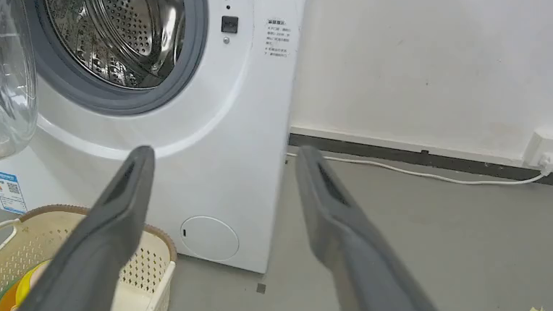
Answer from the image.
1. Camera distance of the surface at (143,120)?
Approx. 57cm.
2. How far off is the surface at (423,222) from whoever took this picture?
Approx. 94cm.
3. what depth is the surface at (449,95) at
Approx. 103cm.
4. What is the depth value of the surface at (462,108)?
Approx. 105cm.
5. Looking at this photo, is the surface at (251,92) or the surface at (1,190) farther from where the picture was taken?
The surface at (1,190).
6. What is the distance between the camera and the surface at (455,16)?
Approx. 93cm.
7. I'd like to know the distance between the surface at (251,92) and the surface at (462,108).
Approx. 77cm.
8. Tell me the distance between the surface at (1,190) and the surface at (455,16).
Approx. 114cm.
